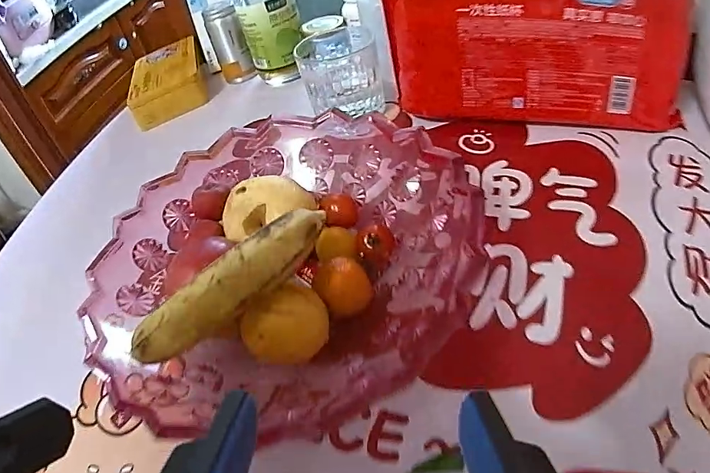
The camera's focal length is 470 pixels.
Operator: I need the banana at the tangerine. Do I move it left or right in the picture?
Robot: Right
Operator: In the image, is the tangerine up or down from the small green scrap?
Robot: Up
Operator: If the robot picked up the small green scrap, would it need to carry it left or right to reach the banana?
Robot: Left
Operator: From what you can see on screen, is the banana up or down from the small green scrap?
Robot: Up
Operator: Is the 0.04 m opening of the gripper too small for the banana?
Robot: No
